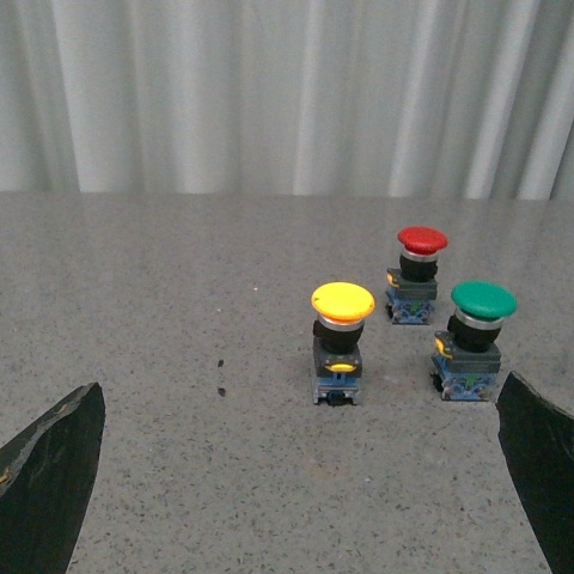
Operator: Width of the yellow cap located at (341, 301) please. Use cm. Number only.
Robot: 3.9
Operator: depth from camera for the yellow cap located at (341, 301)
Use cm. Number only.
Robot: 29.4
